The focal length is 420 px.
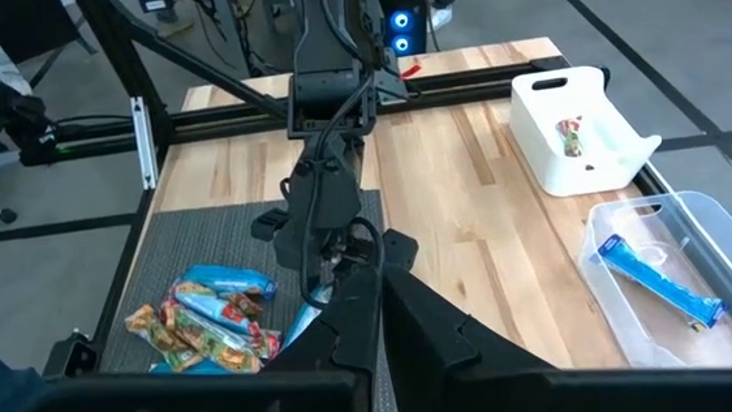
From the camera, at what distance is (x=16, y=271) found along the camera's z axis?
1671 mm

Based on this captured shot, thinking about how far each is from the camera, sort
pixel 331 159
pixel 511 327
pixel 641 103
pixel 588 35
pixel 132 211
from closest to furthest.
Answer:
pixel 331 159
pixel 511 327
pixel 132 211
pixel 641 103
pixel 588 35

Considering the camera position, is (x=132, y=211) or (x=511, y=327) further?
(x=132, y=211)

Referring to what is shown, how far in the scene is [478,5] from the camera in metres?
2.88

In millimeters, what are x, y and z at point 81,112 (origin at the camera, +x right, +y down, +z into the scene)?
(-1680, -550, 2420)

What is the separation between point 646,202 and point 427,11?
1.73 meters

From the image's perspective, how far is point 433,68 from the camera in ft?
2.78

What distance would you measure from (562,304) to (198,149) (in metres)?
0.62

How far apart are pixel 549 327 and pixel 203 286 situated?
1.357ft

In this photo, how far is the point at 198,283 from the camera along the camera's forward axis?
0.52m

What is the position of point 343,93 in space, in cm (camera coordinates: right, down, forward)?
(-2.1, -10.3, 39.1)

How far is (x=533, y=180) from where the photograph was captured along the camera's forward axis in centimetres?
63.3

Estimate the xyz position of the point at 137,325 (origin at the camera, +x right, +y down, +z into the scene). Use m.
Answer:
(-0.278, 0.145, 0.498)

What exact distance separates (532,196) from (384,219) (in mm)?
211

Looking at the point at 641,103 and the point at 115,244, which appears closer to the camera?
the point at 115,244

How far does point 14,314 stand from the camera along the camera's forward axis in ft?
5.01

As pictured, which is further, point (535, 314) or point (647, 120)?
point (647, 120)

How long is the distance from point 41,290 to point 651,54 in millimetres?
3092

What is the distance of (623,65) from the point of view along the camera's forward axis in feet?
7.40

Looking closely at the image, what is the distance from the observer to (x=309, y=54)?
0.39 metres

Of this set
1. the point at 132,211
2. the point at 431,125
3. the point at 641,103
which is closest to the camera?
the point at 431,125

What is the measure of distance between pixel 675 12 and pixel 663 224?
8.971ft

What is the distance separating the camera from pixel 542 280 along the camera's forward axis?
1.711 ft
